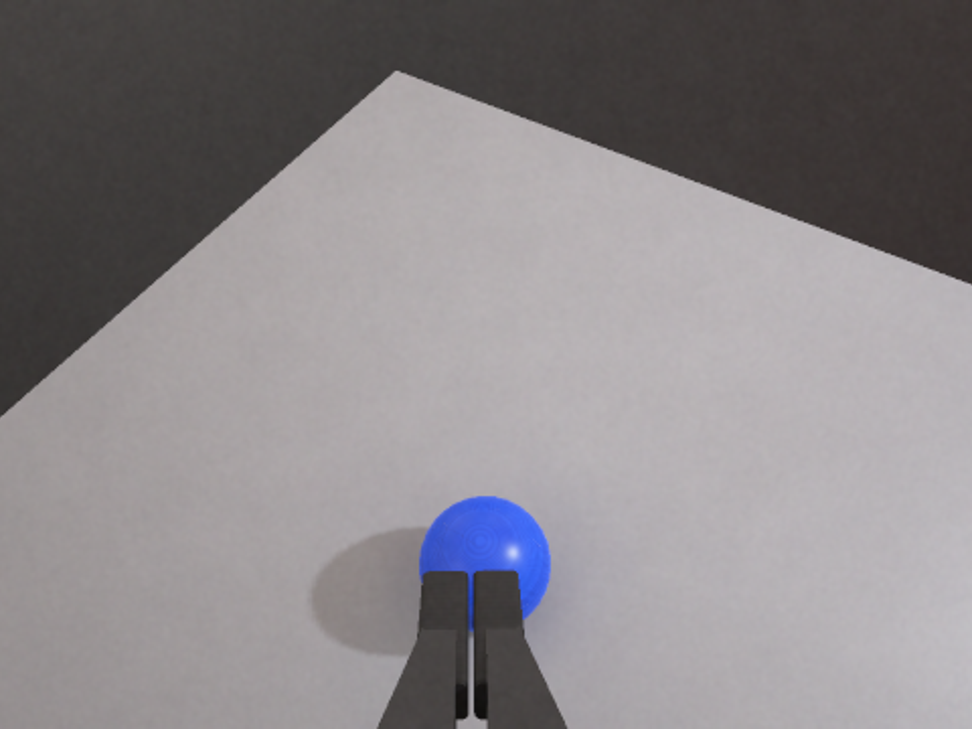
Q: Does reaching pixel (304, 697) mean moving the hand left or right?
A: Left, I think.
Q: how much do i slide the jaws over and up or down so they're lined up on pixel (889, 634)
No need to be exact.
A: Needs 212 mm to the right and 156 mm down to point at pixel (889, 634).
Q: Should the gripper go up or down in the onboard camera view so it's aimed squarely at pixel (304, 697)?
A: Go down.
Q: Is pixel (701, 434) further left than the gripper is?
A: no
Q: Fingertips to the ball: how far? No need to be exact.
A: It's 168 mm.
